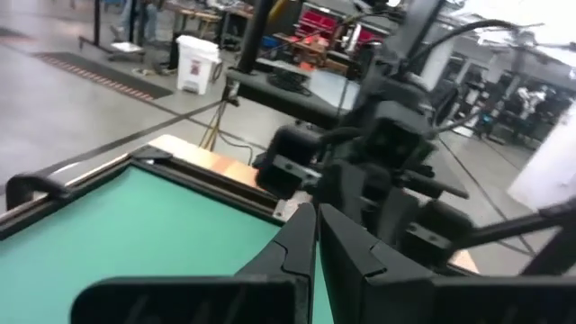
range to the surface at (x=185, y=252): 41 cm.
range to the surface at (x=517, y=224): 45 cm.
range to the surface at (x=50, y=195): 40 cm.
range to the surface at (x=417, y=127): 24 cm.
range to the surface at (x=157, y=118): 272 cm.
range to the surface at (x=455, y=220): 24 cm.
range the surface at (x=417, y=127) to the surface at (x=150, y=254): 36 cm.
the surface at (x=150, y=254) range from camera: 39 cm.
